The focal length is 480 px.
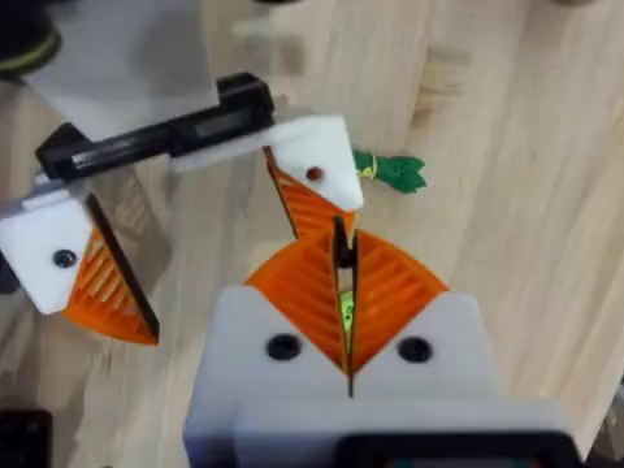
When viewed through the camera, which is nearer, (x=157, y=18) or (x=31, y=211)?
(x=157, y=18)

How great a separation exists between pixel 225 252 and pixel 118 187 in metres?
0.106

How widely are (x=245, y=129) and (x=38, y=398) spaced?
1.238 ft

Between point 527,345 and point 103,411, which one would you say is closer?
point 103,411

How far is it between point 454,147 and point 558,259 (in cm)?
20.4

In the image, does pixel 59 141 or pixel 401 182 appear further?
pixel 401 182

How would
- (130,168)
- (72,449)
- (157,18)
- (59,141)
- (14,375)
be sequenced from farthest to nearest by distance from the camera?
1. (72,449)
2. (14,375)
3. (130,168)
4. (59,141)
5. (157,18)

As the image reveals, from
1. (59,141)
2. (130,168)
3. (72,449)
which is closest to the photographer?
(59,141)

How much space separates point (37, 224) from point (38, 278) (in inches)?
1.08

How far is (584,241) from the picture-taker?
0.543 meters

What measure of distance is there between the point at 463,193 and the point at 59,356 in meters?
0.414

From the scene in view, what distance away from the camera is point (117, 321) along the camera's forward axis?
10.14 inches

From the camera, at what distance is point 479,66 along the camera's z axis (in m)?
0.440

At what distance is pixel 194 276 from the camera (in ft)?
1.461

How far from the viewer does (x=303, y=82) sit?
16.03 inches

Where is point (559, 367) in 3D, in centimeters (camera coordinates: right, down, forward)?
(32.3, 17.4, 60.6)

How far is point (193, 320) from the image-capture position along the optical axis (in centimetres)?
46.0

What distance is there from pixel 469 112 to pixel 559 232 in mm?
190

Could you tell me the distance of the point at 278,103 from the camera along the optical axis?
409 mm

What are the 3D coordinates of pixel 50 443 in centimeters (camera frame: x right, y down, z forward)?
(-24.3, 19.5, 45.9)

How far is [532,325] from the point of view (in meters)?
0.568

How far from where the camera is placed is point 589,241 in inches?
21.45

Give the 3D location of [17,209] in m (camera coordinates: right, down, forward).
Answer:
(-0.133, -0.011, 0.223)
